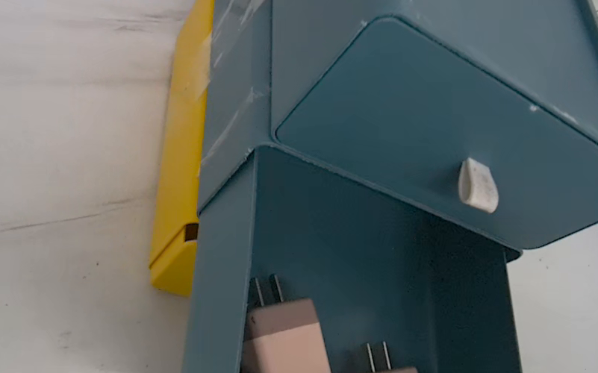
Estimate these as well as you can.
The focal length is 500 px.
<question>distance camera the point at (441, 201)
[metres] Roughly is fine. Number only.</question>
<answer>0.26</answer>
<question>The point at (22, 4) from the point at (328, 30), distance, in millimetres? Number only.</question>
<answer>271</answer>
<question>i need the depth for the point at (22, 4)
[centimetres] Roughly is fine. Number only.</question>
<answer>36</answer>
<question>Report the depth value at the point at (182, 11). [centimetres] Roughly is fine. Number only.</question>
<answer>46</answer>
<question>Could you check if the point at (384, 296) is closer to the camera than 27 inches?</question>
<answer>Yes</answer>
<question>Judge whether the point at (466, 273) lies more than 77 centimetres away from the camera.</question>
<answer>No</answer>
